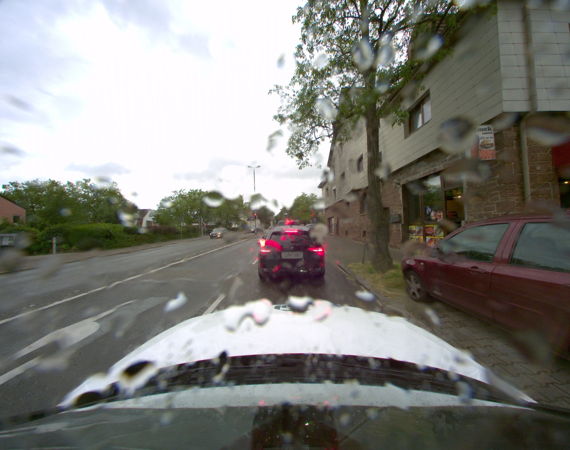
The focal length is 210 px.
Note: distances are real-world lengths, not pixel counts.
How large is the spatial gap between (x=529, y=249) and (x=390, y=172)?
8.82m

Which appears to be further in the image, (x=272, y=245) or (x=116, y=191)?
(x=116, y=191)

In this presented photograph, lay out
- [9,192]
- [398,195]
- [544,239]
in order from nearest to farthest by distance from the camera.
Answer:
[544,239] < [398,195] < [9,192]

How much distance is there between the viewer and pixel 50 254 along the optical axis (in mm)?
14998

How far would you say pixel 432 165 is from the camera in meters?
7.76

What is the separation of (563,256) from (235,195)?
58.6 meters

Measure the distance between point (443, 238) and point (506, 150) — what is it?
4206 millimetres

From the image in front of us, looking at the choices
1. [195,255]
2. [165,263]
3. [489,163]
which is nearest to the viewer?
[489,163]

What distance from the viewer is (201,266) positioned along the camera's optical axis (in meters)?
8.03

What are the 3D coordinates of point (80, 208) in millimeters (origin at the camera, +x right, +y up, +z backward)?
(-47116, 3424, -48218)

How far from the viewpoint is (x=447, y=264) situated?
120 inches

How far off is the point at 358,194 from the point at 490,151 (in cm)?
976

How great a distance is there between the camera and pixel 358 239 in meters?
15.4

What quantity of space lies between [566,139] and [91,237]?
24.9 m

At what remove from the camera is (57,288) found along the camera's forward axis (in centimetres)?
568

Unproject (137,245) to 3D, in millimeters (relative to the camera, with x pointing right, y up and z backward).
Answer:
(-14356, -2077, -20203)

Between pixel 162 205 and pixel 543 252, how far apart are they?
61302 millimetres

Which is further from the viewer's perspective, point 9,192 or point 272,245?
point 9,192

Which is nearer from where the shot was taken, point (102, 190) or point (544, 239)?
point (544, 239)

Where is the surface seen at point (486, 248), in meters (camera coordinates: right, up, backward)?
(2.34, -0.29, -2.52)

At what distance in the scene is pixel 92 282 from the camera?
240 inches

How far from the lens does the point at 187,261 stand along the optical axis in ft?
30.6

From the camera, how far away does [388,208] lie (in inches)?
453
